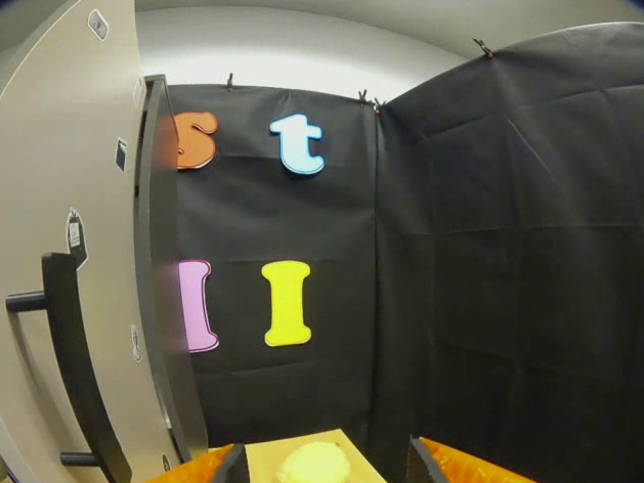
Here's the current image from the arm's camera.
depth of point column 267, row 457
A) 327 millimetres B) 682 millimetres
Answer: B) 682 millimetres
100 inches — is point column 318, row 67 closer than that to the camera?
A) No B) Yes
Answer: B) Yes
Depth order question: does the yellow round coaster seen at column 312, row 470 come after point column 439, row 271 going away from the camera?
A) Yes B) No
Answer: B) No
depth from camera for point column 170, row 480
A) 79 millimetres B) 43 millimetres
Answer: A) 79 millimetres
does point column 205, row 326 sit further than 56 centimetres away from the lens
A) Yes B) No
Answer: A) Yes
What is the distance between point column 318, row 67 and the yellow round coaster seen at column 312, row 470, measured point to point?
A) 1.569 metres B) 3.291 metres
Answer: A) 1.569 metres
